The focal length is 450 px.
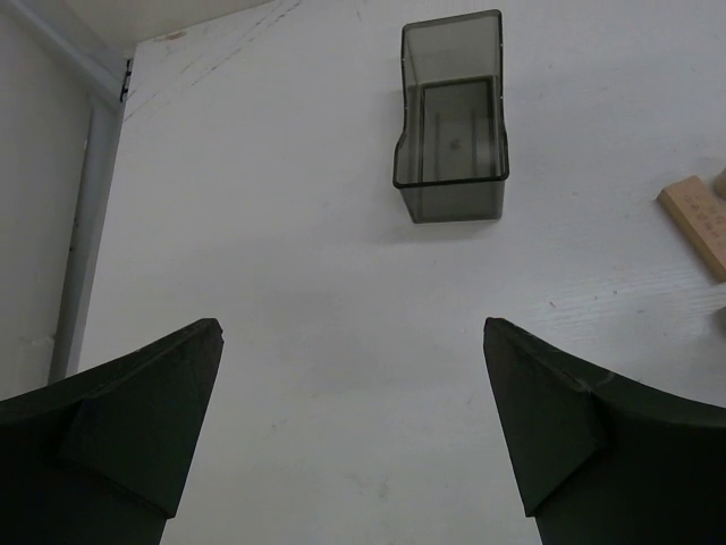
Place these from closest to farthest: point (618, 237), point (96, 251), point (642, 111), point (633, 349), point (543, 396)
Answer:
point (543, 396)
point (633, 349)
point (618, 237)
point (642, 111)
point (96, 251)

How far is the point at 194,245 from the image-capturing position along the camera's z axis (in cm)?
42.3

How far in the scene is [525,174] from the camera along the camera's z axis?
36.3cm

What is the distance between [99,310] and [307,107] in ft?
0.938

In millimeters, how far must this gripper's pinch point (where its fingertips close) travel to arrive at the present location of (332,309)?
215

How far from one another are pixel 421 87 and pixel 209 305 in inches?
11.07

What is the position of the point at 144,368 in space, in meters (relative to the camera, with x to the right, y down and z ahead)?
(-0.051, 0.021, 0.101)

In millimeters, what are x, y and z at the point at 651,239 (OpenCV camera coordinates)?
(207, -29, 320)

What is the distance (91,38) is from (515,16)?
52.4 centimetres

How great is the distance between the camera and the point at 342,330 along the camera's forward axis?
0.354 meters

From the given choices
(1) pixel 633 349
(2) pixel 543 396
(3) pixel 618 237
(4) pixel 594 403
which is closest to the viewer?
(4) pixel 594 403

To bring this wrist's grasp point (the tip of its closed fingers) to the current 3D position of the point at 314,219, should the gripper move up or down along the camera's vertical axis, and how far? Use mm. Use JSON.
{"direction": "up", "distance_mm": 69}

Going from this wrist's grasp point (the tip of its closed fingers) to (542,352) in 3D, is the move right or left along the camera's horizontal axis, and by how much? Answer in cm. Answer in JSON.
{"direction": "right", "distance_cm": 4.9}

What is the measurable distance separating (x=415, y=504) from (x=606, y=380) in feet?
0.806

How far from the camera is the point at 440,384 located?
0.320 m

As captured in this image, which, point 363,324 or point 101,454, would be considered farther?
point 363,324

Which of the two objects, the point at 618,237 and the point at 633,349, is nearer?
the point at 633,349

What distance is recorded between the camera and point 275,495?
0.322 metres

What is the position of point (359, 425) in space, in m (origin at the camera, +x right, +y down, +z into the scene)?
(-0.005, 0.107, 0.325)

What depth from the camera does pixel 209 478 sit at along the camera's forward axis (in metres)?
0.338

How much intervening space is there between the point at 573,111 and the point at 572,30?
0.306 feet

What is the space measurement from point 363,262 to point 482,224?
102 millimetres

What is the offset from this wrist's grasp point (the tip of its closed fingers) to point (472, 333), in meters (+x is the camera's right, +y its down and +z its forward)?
(0.084, 0.024, 0.178)

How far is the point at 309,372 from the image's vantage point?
348 mm

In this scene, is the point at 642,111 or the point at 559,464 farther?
the point at 642,111

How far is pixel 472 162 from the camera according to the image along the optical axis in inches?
14.90

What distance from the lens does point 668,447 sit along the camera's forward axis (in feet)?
0.193
